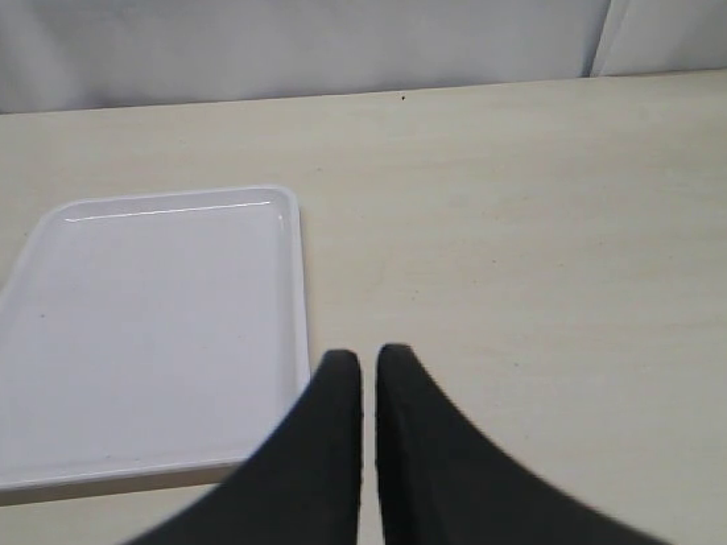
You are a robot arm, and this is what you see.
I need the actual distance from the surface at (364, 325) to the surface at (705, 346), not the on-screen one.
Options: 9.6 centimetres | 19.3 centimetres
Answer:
19.3 centimetres
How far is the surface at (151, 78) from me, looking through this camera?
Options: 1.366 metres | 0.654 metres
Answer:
0.654 metres
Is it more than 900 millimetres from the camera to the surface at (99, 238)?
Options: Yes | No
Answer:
No
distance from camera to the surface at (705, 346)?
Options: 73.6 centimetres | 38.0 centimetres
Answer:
38.0 centimetres
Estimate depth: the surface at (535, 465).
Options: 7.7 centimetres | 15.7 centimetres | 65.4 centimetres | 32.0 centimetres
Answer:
32.0 centimetres
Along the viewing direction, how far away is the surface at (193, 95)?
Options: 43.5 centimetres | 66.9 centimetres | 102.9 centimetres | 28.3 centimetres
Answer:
66.9 centimetres
